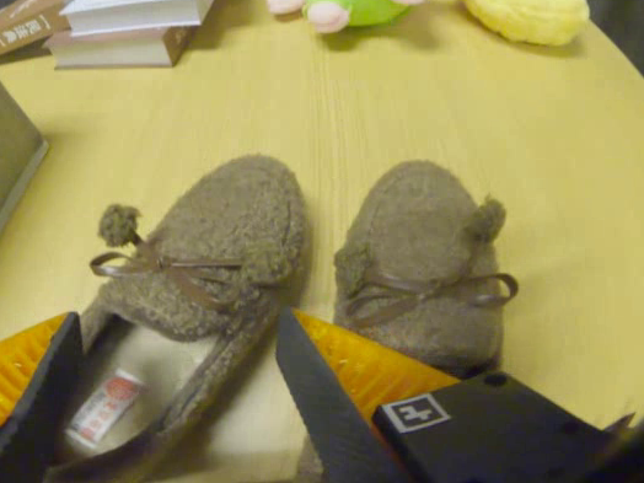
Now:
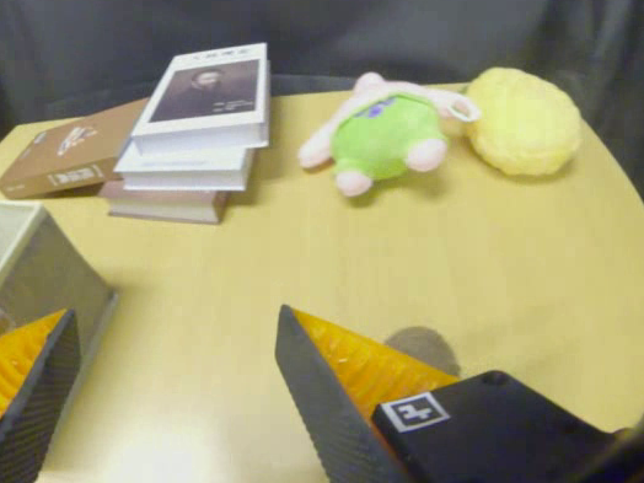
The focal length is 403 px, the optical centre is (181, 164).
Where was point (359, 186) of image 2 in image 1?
[334, 19]
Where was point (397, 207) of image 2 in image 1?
[381, 53]
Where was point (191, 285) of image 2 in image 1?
[133, 127]
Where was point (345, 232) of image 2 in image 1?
[320, 75]
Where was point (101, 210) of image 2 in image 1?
[48, 66]
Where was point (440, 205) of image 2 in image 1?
[432, 57]
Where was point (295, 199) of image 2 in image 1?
[263, 44]
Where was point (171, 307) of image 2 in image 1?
[108, 151]
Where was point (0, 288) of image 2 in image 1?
out of view
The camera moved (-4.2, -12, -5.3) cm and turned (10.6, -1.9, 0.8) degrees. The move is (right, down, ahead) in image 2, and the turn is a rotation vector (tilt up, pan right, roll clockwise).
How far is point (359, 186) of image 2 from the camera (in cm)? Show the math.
Same point in image 1: (334, 19)
Lens distortion: too large to triangulate
Estimated depth ≈ 42.3 cm
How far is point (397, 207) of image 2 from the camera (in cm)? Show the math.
Same point in image 1: (381, 53)
Lens distortion: too large to triangulate
Estimated depth ≈ 41.7 cm
